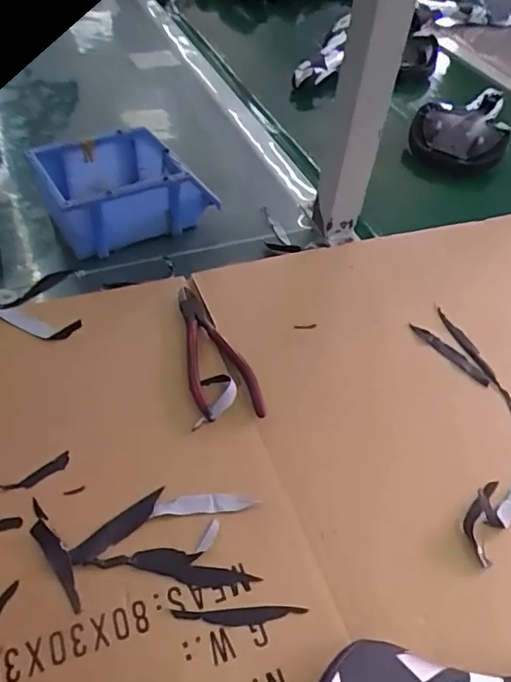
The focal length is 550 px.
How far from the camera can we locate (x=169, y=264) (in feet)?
1.943

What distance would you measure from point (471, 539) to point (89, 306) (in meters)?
0.388

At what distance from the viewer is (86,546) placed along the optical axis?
0.378m

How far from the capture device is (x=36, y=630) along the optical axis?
0.344 metres

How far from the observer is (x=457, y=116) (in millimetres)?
868

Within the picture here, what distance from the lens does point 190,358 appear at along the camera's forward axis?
1.641ft

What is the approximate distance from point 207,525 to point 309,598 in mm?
85

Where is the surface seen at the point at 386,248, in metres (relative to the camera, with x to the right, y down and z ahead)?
(0.148, -0.105, 0.621)

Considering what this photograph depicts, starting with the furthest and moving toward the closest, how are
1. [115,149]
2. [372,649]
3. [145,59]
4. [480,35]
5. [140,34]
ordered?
[480,35], [140,34], [145,59], [115,149], [372,649]

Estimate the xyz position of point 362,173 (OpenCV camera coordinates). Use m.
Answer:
(0.119, -0.187, 0.613)

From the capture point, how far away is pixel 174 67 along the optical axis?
92.5cm

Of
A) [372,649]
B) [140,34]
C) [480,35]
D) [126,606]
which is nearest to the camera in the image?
[372,649]

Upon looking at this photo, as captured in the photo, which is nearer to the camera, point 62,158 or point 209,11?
point 62,158

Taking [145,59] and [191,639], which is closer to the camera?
[191,639]

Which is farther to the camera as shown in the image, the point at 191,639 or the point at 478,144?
the point at 478,144

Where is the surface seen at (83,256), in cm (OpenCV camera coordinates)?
(-18.4, -9.0, 58.7)

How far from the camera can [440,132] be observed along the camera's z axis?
81.3 centimetres

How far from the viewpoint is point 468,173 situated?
799mm

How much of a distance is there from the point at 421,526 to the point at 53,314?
0.373 metres

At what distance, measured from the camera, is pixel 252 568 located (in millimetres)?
378

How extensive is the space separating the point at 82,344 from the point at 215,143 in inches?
24.06

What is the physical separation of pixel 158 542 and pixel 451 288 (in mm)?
391

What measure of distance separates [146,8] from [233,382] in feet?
3.340
